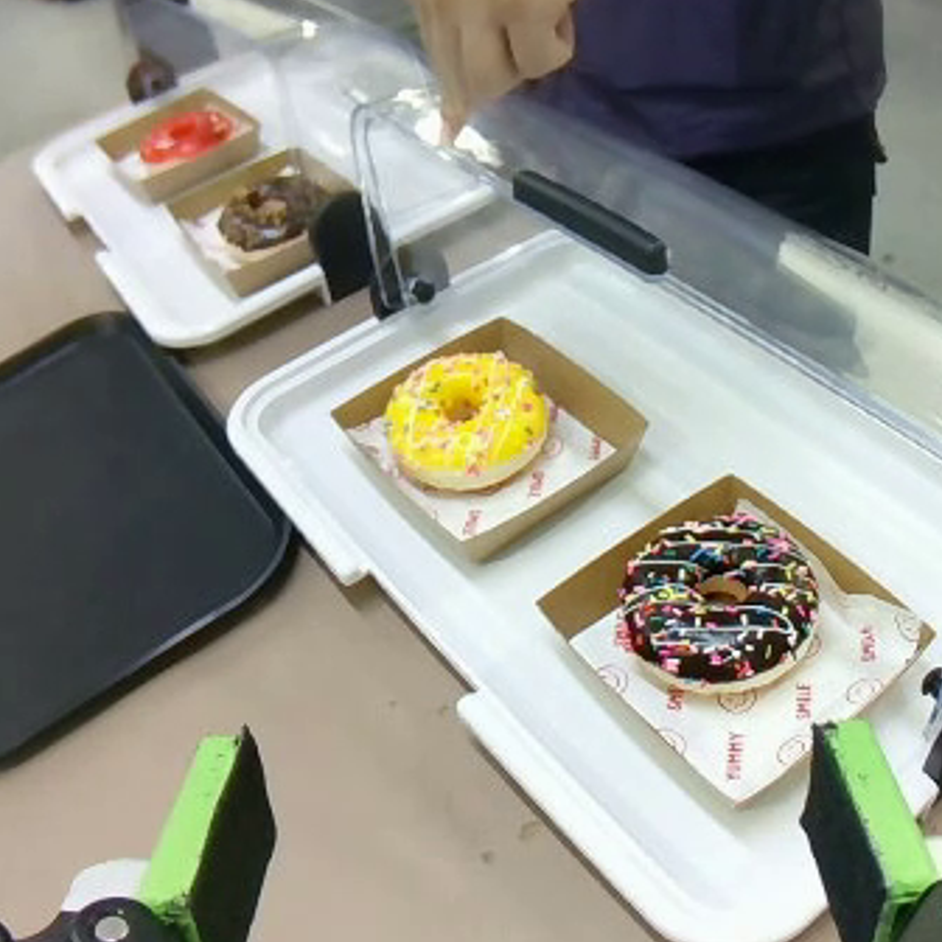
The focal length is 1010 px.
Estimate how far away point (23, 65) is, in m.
2.80
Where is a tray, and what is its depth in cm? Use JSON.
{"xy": [60, 522], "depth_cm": 57.6}
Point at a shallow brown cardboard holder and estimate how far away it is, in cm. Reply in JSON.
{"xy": [573, 388], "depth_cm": 59.7}
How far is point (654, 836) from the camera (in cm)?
41.5
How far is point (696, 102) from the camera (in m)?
0.78
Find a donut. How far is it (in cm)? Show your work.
Position in the image: (721, 592)
Endpoints: (624, 623), (814, 585)
Span in pixels = √((814 − 624)² + (623 − 585)²) = 194 px
Real span ≈ 9.0 cm
Distance = focal length × real span ÷ span in pixels = 1010 × 9.0 ÷ 194 = 46.9 cm
